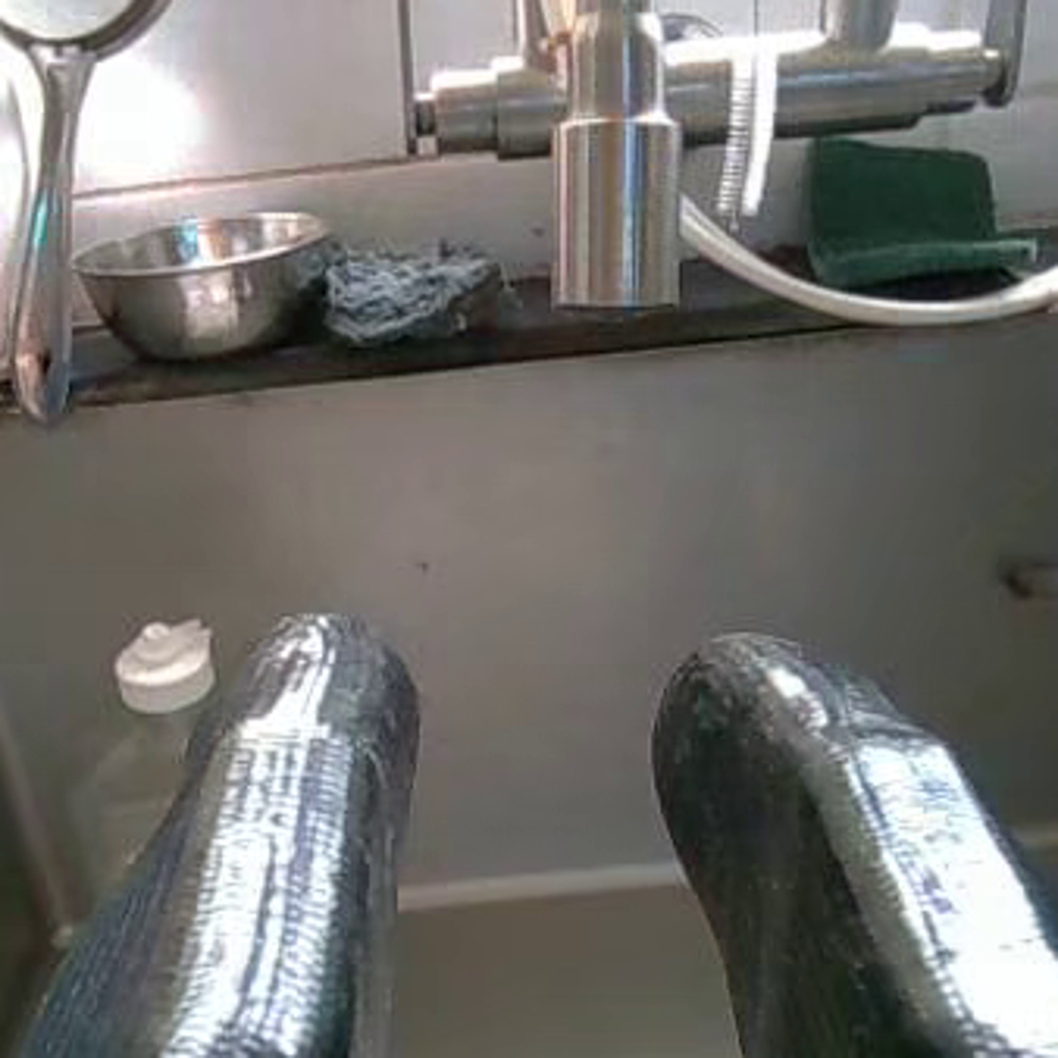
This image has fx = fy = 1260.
How wide is the small bowl near (208,286), so I know how far to open the claw?
=> The physical width of the small bowl near (208,286) comes out to 7.2 cm.
How far apart are the thin metal handle near (42,330) and the small bowl near (208,286) in real space, point to point?
=> The Euclidean distance from the thin metal handle near (42,330) to the small bowl near (208,286) measures 5.6 cm.
Tell me the distance from the viewpoint to the thin metal handle near (42,330).
=> The estimated depth of the thin metal handle near (42,330) from the camera is 40.3 cm.
